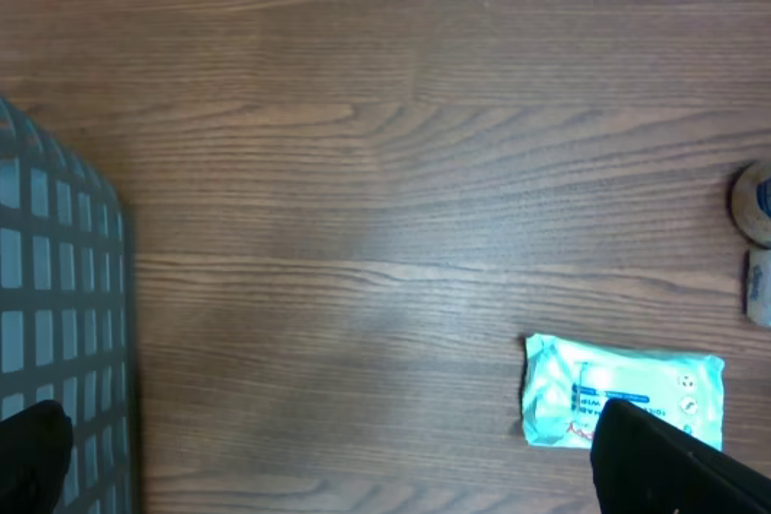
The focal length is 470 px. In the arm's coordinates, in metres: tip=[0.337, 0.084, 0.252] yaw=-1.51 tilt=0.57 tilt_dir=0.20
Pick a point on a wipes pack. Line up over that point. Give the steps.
Wipes pack: at (583, 374)
Going straight down, the gripper lands at: (346, 344)
Error right in the picture ≈ 0.159 m
Error up in the picture ≈ -0.016 m
Picture right, in the arm's axes = (cos(yaw), sin(yaw)) = (cos(-1.51), sin(-1.51)) = (0.061, -0.998)
Picture up, in the arm's axes = (-sin(yaw), cos(yaw)) = (0.998, 0.061)
Move = error right × picture right + error up × picture up = 0.159 × (0.061, -0.998) + (-0.016) × (0.998, 0.061) = (-0.006, -0.160) m
Target = tip + move = (0.337, 0.084) + (-0.006, -0.160) = (0.331, -0.076) m
Length of the move = √((-0.006)² + (-0.160)²) = 0.160 m
Lined up before the move (within 0.02 m)? 0.160 ≥ 0.02, so no
